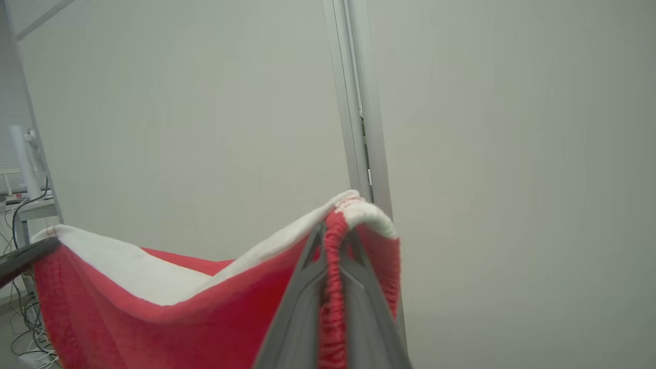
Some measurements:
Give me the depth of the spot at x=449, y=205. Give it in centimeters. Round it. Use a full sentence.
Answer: The depth of the spot at x=449, y=205 is 45 cm.
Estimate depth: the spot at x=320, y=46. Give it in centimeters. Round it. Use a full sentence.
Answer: Relative to the camera, the spot at x=320, y=46 sits at a depth of 50 cm.
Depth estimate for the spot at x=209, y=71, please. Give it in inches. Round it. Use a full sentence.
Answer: The distance between the lens and the spot at x=209, y=71 is 23 in.
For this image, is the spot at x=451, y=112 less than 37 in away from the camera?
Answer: Yes
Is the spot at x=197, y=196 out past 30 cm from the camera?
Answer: Yes
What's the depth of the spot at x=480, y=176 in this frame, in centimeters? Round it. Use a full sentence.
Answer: The range from the camera to the spot at x=480, y=176 is 43 cm.
